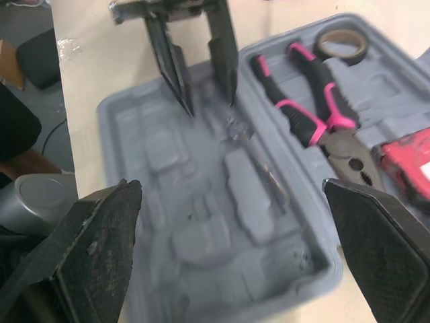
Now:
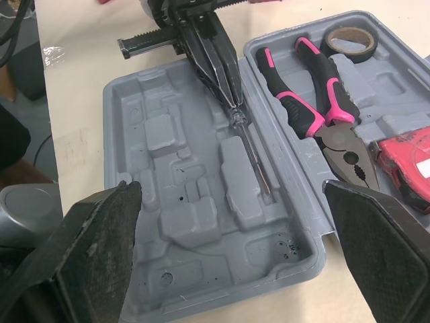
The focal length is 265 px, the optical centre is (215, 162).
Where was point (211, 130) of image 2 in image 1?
[213, 143]
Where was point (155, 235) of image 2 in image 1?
[168, 258]
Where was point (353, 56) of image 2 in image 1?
[346, 60]
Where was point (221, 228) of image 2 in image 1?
[234, 245]
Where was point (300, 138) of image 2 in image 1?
[304, 147]
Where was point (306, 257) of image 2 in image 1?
[321, 268]
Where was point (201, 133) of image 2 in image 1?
[203, 147]
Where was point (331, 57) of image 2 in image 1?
[325, 62]
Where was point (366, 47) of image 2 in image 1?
[358, 49]
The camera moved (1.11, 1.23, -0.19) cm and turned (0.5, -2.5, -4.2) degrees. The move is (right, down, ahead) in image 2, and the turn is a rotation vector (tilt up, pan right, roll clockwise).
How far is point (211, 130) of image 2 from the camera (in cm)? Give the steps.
Same point in image 1: (213, 143)
Lens distortion: small
Without the rotation = (213, 143) rotated by (-0.5, 2.5, 4.2) degrees = (226, 146)
Shift in y = 146 - 130 = 16 px
Pixels from centre = 146 - 162 = -16 px
Depth = (focal length * move down - pixels from centre * move ahead) / shift = (265 * 1.23 - (-16) * (-0.19)) / 16 = (325.95 - 3.04) / 16 = 322.91 / 16 = 20.2 cm
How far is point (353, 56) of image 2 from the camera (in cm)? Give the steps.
Same point in image 1: (346, 60)
Lens distortion: small
Without the rotation = (346, 60) rotated by (-0.5, 2.5, 4.2) degrees = (368, 71)
Shift in x = 368 - 353 = 15 px
Pixels from centre = 368 - 215 = 153 px
Depth = (focal length * move right - pixels from centre * move ahead) / shift = (265 * 1.11 - 153 * (-0.19)) / 15 = (294.15 - (-29.07)) / 15 = 323.22 / 15 = 21.5 cm
